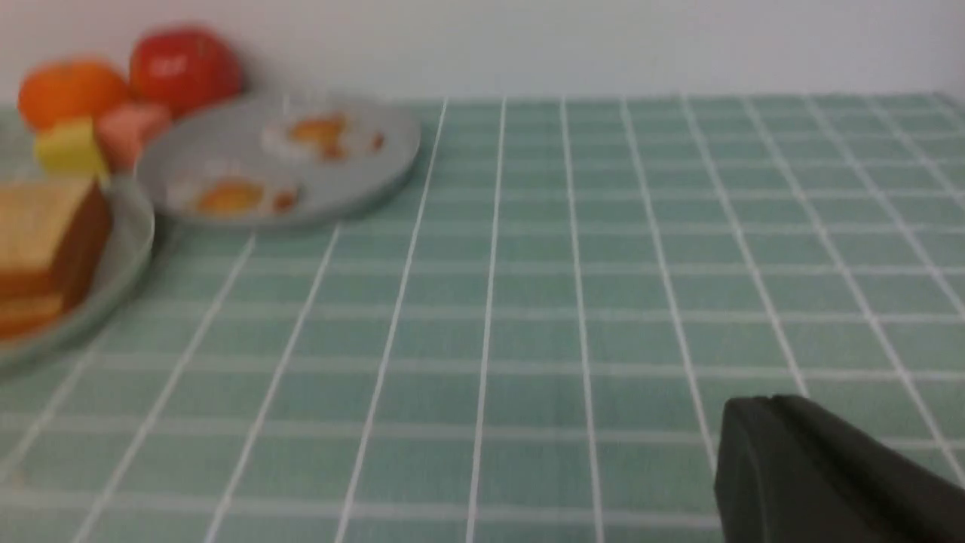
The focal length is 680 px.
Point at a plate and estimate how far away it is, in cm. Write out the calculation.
Position in the image: (323, 149)
Edges: (139, 160), (414, 160)
Size in pixels = 414 - 139 = 275 px
Real size ≈ 18.0 cm
Depth = focal length * real size / size in pixels = 680 * 18.0 / 275 = 44.5 cm
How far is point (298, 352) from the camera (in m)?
0.333
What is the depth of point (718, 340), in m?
0.334
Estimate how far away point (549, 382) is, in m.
0.314
